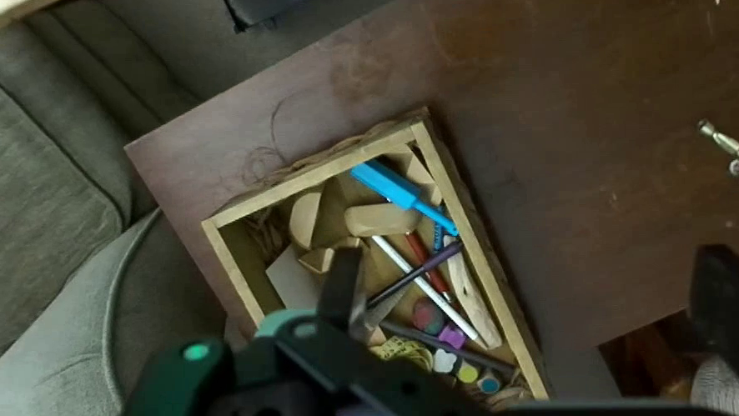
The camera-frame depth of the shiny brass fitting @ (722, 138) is 51cm.
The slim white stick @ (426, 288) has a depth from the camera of 59cm.
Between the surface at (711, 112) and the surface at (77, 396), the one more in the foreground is the surface at (711, 112).
